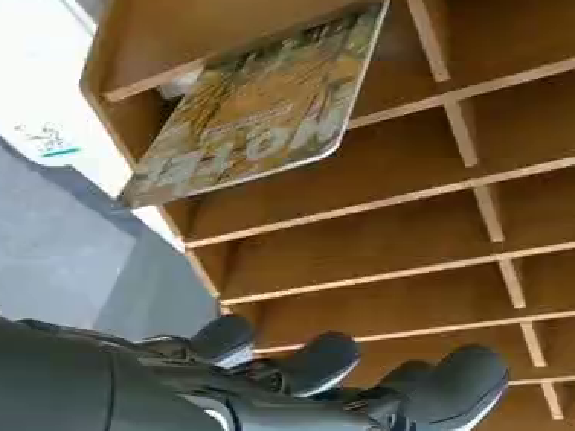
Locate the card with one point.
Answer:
[260, 108]

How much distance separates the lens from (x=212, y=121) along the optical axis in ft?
0.497

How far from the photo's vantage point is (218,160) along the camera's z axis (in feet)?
0.438

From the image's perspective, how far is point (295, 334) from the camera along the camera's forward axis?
0.781 ft

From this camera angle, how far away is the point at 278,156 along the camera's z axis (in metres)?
0.123

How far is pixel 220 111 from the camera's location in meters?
0.154

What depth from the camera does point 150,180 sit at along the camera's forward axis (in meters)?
0.142
